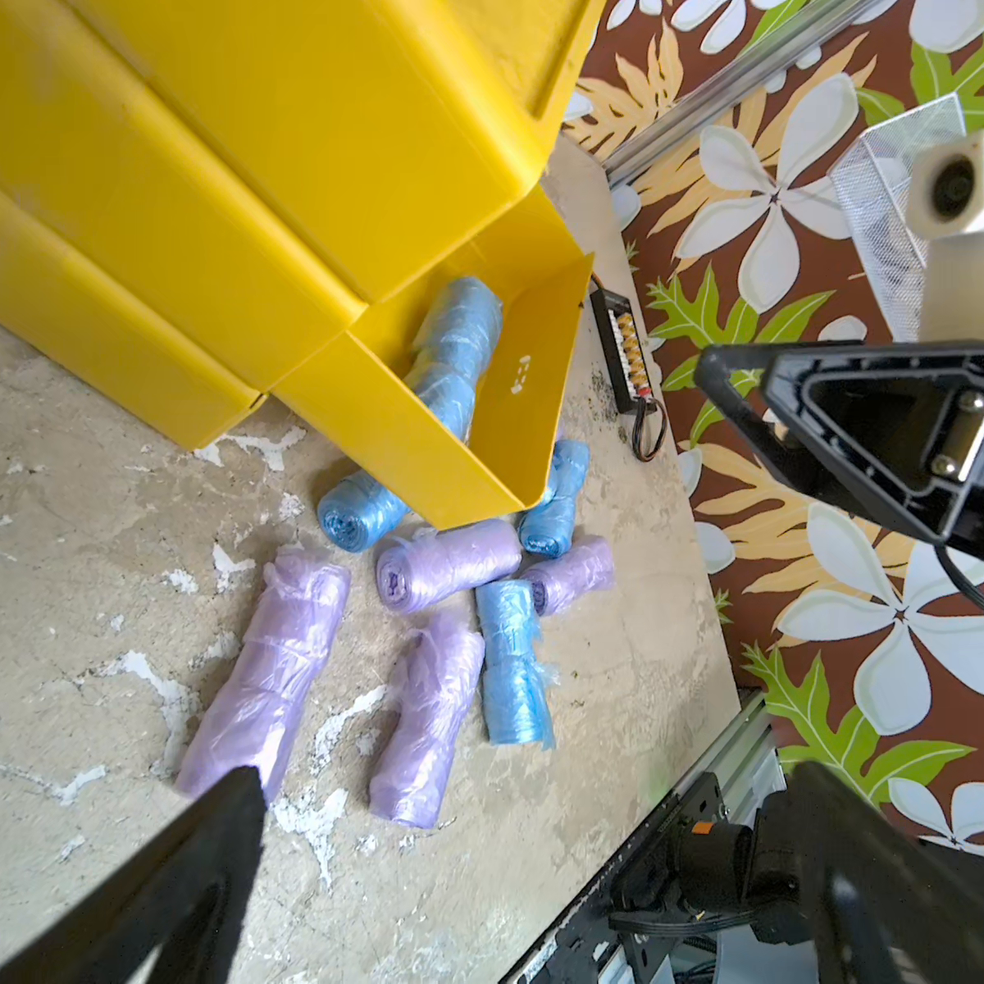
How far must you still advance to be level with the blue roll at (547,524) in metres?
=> 0.306 m.
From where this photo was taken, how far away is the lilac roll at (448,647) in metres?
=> 0.321 m.
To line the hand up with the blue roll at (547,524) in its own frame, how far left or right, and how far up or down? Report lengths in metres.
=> 0.011 m to the right, 0.131 m down.
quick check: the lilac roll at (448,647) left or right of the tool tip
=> Left.
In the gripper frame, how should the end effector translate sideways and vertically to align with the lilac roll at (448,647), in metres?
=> 0.049 m to the left, 0.136 m down.
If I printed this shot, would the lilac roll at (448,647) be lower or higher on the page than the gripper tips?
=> Higher.
